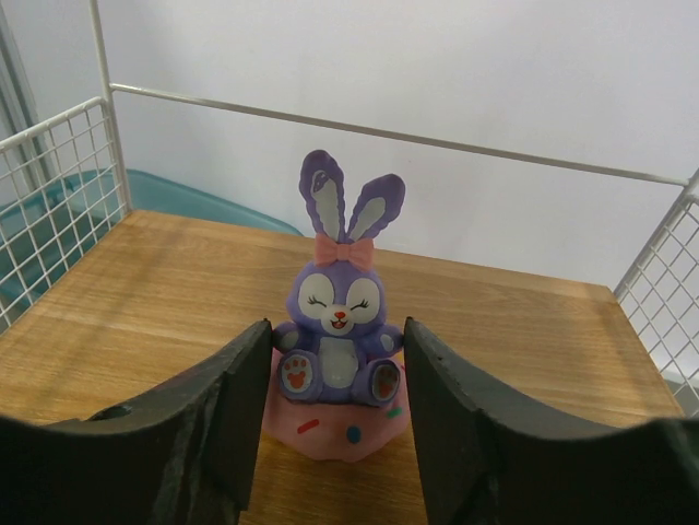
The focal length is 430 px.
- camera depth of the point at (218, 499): 3.1in.
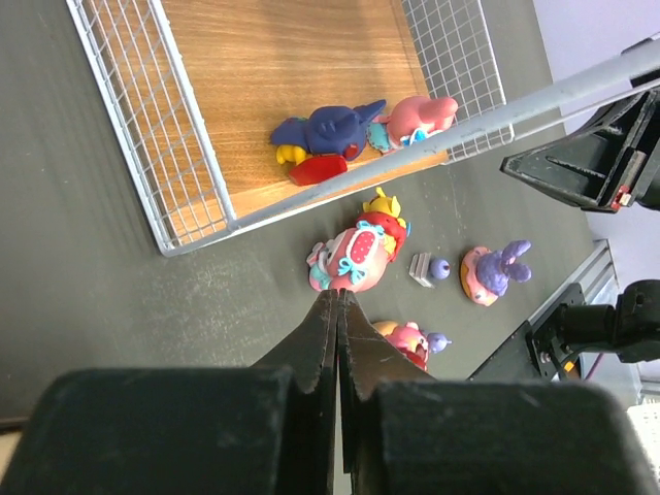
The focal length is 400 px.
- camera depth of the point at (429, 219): 15.5in.
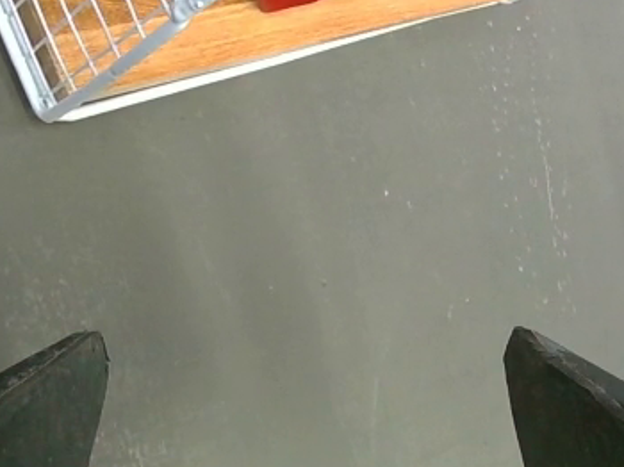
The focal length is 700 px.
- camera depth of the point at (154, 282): 9.1in.
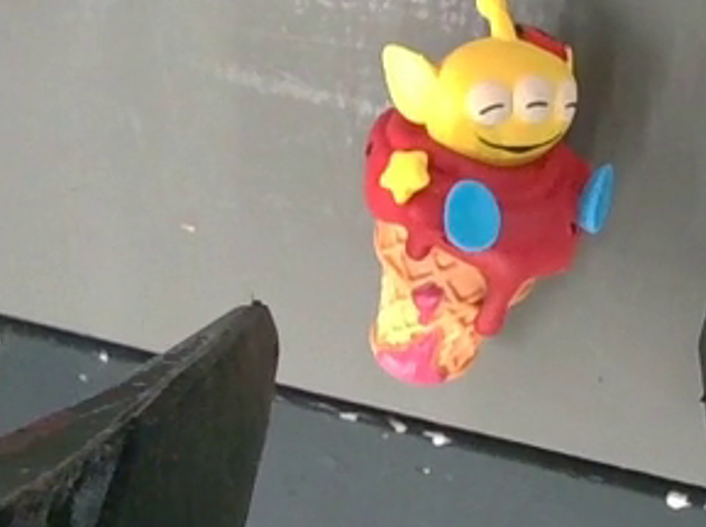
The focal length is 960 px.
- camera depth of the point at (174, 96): 8.8in.
